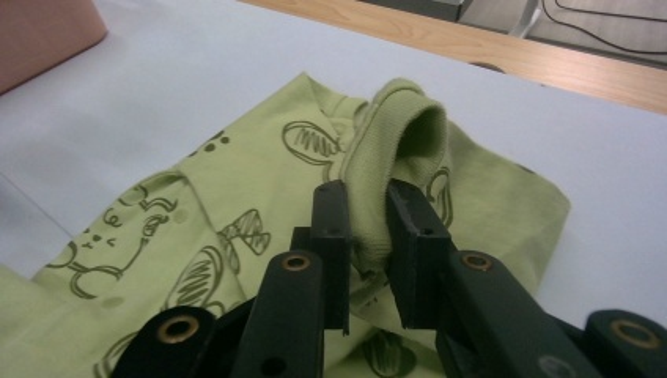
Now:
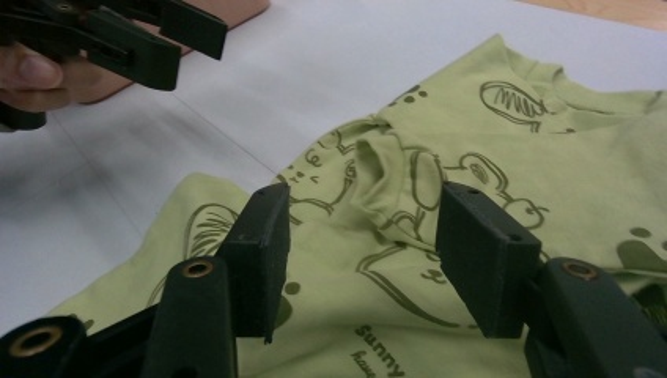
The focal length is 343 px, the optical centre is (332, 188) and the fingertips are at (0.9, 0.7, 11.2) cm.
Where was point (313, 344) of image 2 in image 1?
out of view
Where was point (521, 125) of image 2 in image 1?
[316, 166]
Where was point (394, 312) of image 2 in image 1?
out of view
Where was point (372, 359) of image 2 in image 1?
out of view
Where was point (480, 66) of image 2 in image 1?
[286, 106]
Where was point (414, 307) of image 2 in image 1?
out of view
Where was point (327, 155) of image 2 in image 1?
[128, 213]
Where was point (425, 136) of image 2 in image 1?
[222, 185]
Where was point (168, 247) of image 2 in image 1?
out of view
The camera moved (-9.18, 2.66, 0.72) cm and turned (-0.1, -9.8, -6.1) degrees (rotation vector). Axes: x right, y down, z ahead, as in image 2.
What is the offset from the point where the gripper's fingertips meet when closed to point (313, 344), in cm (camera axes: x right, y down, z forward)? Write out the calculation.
Match in image 1: out of view, so can't triangulate
Depth by eye ≈ 13.8 cm
Right of the camera = (x − centre x) × depth ÷ focal length = (313 − 332) × 13.8 ÷ 343 = -0.8 cm
Down from the camera = (y − centre y) × depth ÷ focal length = (344 − 188) × 13.8 ÷ 343 = 6.3 cm
Offset = (right, down, depth) − fingertips = (-0.8, 6.3, 13.8) − (0.9, 0.7, 11.2) = (-1.7, 5.6, 2.6) cm
Would the fingertips close on that exact spot? no
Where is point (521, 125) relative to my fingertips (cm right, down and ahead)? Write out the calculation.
Match in image 1: (316, 166)
Lens distortion: small
With the camera's turn undone = (316, 166) rotated by (0.1, 9.8, 6.1) degrees = (377, 167)
Shift in x = 377 − 521 = -144 px
Pixels from centre = 377 − 332 = 45 px
Depth = (focal length × move right − pixels from centre × move ahead) ÷ shift = (343 × (-9.18) − 45 × 0.72) ÷ (-144) = (-3148.74 − 32.4) ÷ (-144) = -3181.14 ÷ (-144) = 22.1 cm
Right of the camera = (x − centre x) × depth ÷ focal length = (521 − 332) × 22.1 ÷ 343 = 12.2 cm
Down from the camera = (y − centre y) × depth ÷ focal length = (125 − 188) × 22.1 ÷ 343 = -4.1 cm
Offset = (right, down, depth) − fingertips = (12.2, -4.1, 22.1) − (0.9, 0.7, 11.2) = (11.3, -4.8, 10.9) cm
Would the fingertips close on that exact spot? no
